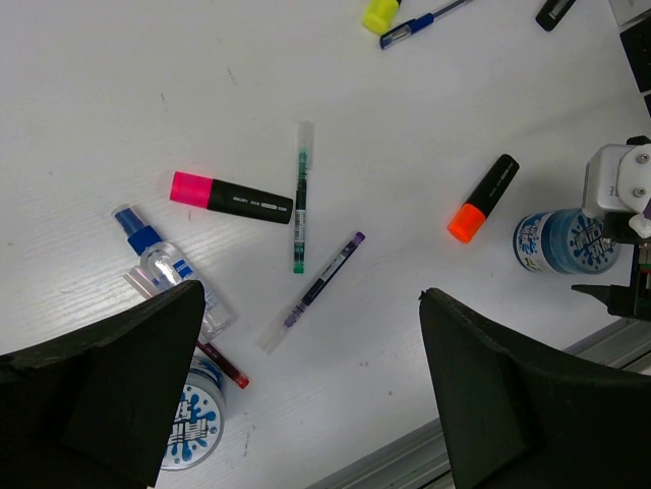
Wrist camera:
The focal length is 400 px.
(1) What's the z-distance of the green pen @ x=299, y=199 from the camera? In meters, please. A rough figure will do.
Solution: Maybe 0.37 m.
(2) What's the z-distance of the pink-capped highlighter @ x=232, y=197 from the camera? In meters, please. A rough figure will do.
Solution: Maybe 0.34 m.
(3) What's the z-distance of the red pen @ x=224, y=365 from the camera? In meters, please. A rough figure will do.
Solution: Maybe 0.35 m.
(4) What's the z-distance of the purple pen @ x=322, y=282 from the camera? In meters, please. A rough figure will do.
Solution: Maybe 0.37 m.
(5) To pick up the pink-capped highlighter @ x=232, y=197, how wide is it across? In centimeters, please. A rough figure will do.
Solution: Around 3 cm across.
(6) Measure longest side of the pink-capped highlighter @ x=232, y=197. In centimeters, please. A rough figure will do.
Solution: Around 10 cm, longest side.
